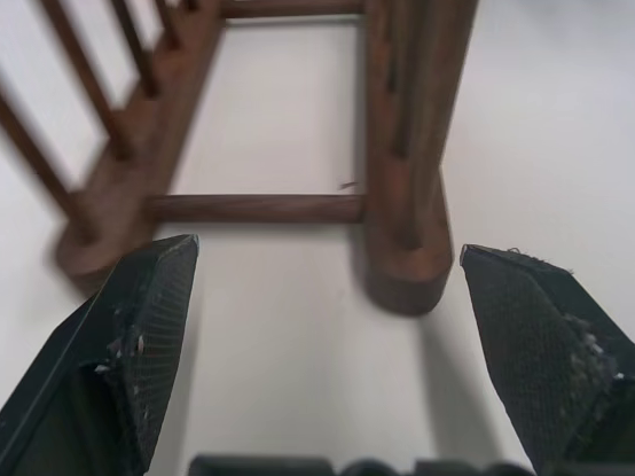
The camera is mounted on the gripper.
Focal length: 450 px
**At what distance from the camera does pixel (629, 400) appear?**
6.1 centimeters

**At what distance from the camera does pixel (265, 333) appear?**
12.4 centimeters

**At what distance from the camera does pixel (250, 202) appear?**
14.0 centimeters

